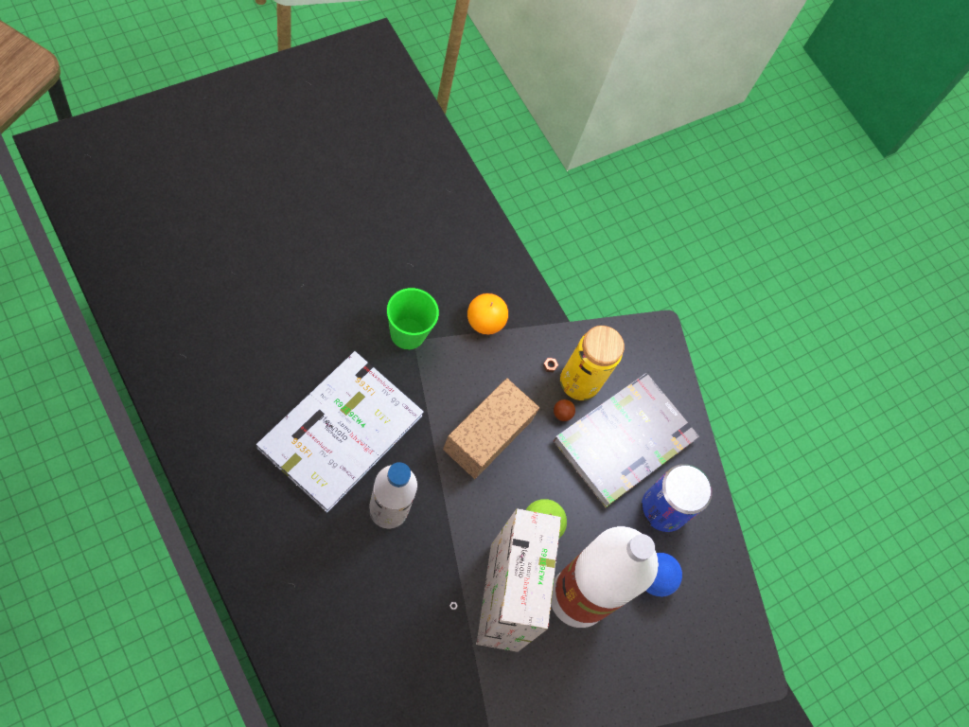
What distance separates the surface at 588,135 from the camera in m? Digits only.
Answer: 2.5
Would you say the book at 625,439 is behind the surface at 783,152, depth-wise, from the camera's view? Answer yes or no.
Answer: no
Determine whether the surface at 829,2 is positioned farther from the camera than the surface at 472,723. Answer yes or no.
Answer: yes
